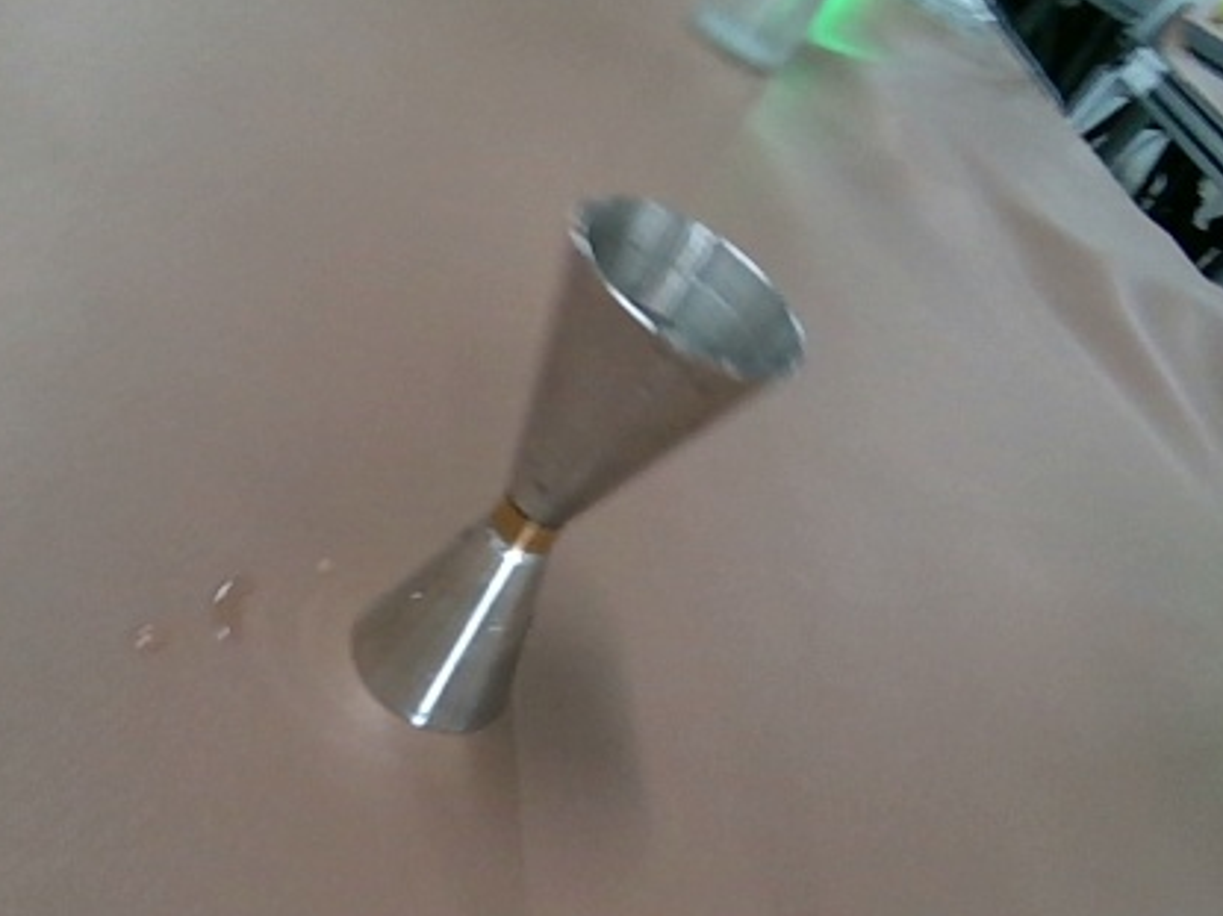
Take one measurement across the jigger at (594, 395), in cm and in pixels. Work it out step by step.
Actual span ≈ 12.4 cm
Edge pixels: (360, 669), (726, 242)
Span in pixels = √((726 − 360)² + (669 − 242)²) = 562 px
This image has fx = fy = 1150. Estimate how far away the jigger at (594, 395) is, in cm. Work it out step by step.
Depth = focal length × actual span / span in pixels = 1150 × 12.4 / 562 = 25.4 cm
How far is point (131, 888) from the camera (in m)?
0.21
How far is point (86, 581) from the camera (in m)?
0.24
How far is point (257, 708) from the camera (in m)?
0.24
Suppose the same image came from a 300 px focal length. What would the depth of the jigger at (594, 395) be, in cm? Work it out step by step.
Depth = focal length × actual span / span in pixels = 300 × 12.4 / 562 = 6.6 cm
